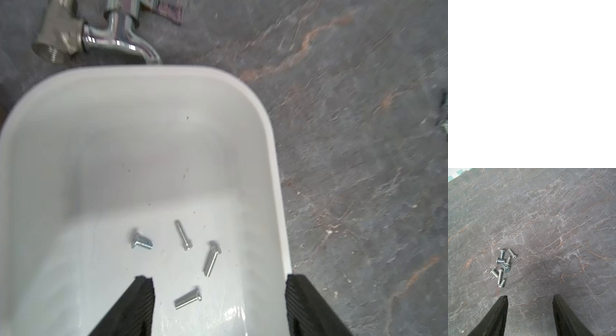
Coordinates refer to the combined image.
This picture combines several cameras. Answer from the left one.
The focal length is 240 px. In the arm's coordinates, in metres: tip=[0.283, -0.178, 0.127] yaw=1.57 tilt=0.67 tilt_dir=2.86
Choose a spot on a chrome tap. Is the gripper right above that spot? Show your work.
Chrome tap: at (100, 33)
Going straight down, the gripper lands at: (187, 242)
Error right in the picture ~ -0.076 m
Error up in the picture ~ 0.157 m
Picture right, in the arm's axes = (cos(yaw), sin(yaw)) = (cos(1.57), sin(1.57)) = (0.001, 1.000)
Picture up, in the arm's axes = (-sin(yaw), cos(yaw)) = (-1.000, 0.001)
Move = error right * picture right + error up * picture up = -0.076 * (0.001, 1.000) + 0.157 * (-1.000, 0.001) = (-0.157, -0.076) m
Goal = tip + move = (0.283, -0.178) + (-0.157, -0.076) = (0.126, -0.254) m
Distance to move = sqrt((-0.157)**2 + (-0.076)**2) = 0.174 m
Lined up (within 0.02 m)? 0.174 >= 0.02, so no
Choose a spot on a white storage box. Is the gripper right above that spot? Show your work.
White storage box: at (138, 72)
Going straight down, the gripper lands at: (187, 242)
Error right in the picture ~ -0.040 m
Error up in the picture ~ 0.108 m
Picture right, in the arm's axes = (cos(yaw), sin(yaw)) = (cos(1.57), sin(1.57)) = (0.001, 1.000)
Picture up, in the arm's axes = (-sin(yaw), cos(yaw)) = (-1.000, 0.001)
Move = error right * picture right + error up * picture up = -0.040 * (0.001, 1.000) + 0.108 * (-1.000, 0.001) = (-0.108, -0.040) m
Goal = tip + move = (0.283, -0.178) + (-0.108, -0.040) = (0.175, -0.218) m
Distance to move = sqrt((-0.108)**2 + (-0.040)**2) = 0.115 m
Lined up (within 0.02 m)? 0.115 >= 0.02, so no
